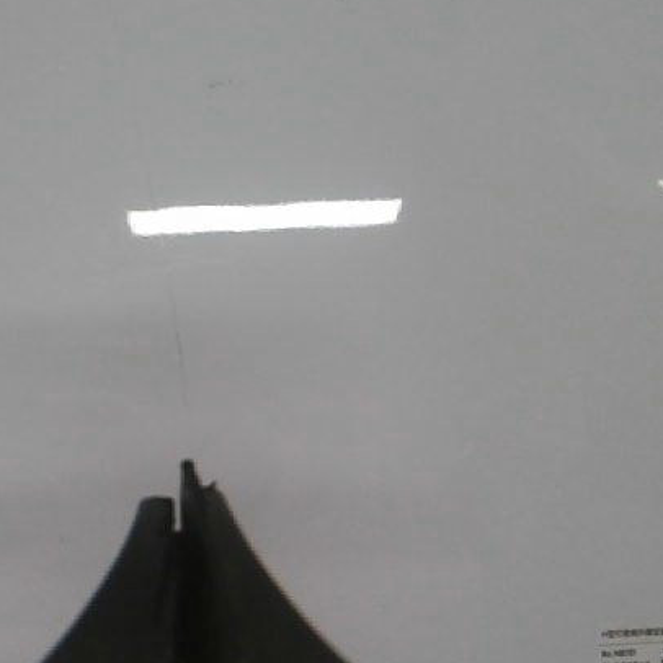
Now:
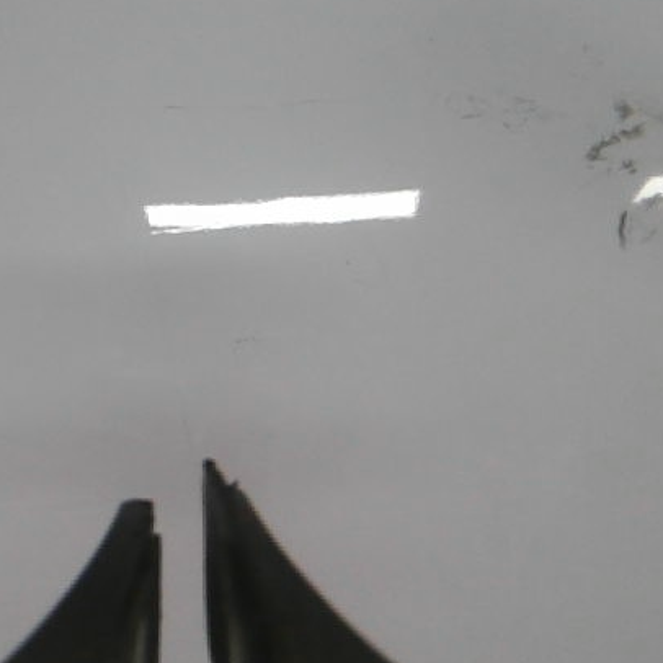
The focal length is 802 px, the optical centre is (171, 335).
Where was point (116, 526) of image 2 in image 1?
on the gripper
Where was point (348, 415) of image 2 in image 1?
[339, 176]
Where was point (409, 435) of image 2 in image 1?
[409, 197]
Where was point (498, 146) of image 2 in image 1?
out of view
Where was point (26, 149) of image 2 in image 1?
out of view
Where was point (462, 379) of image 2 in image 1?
[471, 131]
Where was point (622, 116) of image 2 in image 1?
out of view
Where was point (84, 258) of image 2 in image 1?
out of view
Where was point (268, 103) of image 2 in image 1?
out of view
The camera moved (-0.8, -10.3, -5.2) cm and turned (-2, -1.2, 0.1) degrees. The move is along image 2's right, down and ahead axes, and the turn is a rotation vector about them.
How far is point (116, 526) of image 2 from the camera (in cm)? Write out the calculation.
Match in image 1: it moves with the camera, so can't triangulate
Depth ~ 10.2 cm
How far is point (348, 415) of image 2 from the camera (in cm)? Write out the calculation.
Match in image 1: (339, 176)
Lens distortion: small
With the camera's turn undone = (339, 176) rotated by (2, 1.2, -0.1) degrees = (358, 146)
Shift in y = 146 - 415 = -269 px
Pixels from centre = 146 - 335 = -189 px
Depth = (focal length * move down - pixels from centre * move ahead) / shift = (802 * (-10.3) - (-189) * (-5.2)) / (-269) = (-8260.6 - 982.8) / (-269) = -9243.4 / (-269) = 34.4 cm
